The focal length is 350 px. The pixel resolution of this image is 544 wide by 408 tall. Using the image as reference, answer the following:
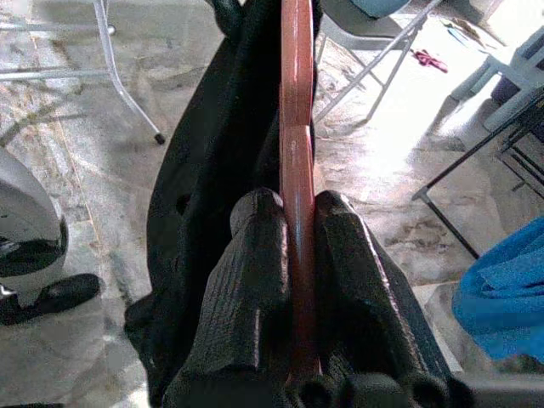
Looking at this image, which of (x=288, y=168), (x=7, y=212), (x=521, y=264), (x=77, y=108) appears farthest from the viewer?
(x=77, y=108)

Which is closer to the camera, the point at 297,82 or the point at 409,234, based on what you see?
the point at 297,82

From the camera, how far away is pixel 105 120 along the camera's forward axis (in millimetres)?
1048

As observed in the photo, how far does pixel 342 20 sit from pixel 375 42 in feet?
0.409

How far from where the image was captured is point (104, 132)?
1.024m

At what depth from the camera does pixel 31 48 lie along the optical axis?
3.588 feet

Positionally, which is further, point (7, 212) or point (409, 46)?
point (409, 46)

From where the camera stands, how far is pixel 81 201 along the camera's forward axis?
2.909 feet

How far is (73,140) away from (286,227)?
1.079 m

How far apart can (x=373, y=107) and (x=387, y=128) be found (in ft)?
0.470

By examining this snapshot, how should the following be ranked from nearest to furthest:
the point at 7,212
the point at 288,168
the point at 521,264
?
the point at 288,168, the point at 7,212, the point at 521,264

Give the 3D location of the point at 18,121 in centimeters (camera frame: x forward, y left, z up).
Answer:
(95.4, 70.9, 21.9)

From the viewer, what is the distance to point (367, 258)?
0.065m

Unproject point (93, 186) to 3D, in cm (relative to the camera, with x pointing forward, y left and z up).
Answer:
(91.8, 48.1, 3.5)

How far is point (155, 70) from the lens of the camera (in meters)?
1.245

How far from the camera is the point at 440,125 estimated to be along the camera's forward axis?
1665mm

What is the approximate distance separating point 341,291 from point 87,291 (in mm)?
820

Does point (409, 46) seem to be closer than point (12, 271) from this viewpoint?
No

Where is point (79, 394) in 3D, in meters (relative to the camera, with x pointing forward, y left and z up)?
(0.671, 0.379, -0.384)

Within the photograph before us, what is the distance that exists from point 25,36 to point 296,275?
1417mm

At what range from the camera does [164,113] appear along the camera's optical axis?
44.97 inches

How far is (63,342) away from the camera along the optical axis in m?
0.706

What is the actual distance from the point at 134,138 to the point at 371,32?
0.799m
